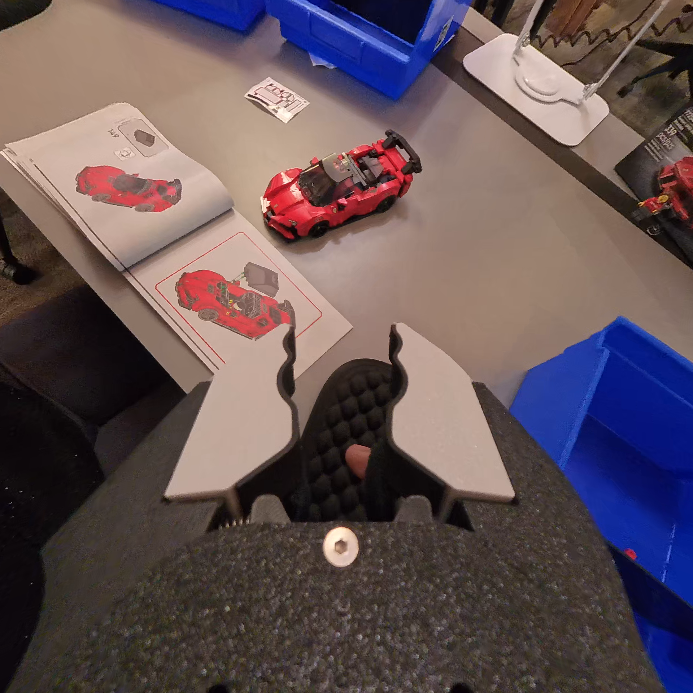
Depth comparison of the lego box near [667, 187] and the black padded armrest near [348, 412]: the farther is the lego box.
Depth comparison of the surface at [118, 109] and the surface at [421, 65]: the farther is the surface at [421, 65].
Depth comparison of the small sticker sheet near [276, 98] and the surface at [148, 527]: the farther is the small sticker sheet near [276, 98].
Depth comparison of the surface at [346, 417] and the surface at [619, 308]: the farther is the surface at [619, 308].
